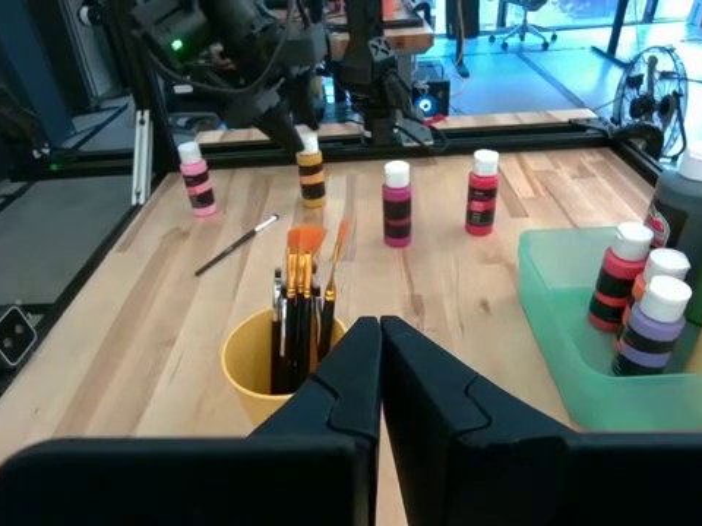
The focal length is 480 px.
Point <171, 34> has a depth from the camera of 0.47 meters.
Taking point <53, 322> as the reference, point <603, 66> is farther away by 3.32 meters.
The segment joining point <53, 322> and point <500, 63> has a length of 4.32 meters.
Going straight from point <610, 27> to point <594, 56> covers 0.74 meters.
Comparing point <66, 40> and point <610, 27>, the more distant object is point <610, 27>.
